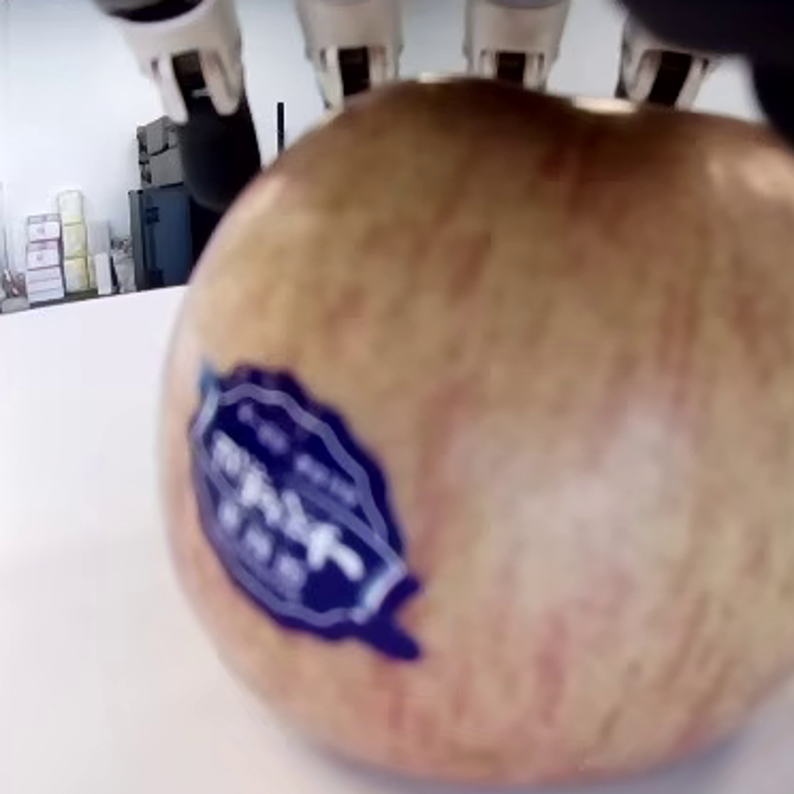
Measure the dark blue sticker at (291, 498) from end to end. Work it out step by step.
Actual size ≈ 2.4 cm
Edge pixels: (245, 365), (340, 639)
Size in pixels = √((340 - 245)² + (639 - 365)²) = 290 px
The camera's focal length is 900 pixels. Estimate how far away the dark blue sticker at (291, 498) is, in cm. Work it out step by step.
Distance = focal length · actual size / size in pixels = 900 · 2.4 / 290 = 7.4 cm
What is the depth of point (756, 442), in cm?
6.8
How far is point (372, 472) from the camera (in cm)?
6.8
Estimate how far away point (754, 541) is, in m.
0.069
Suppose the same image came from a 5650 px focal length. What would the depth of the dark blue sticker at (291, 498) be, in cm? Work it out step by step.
Distance = focal length · actual size / size in pixels = 5650 · 2.4 / 290 = 46.8 cm
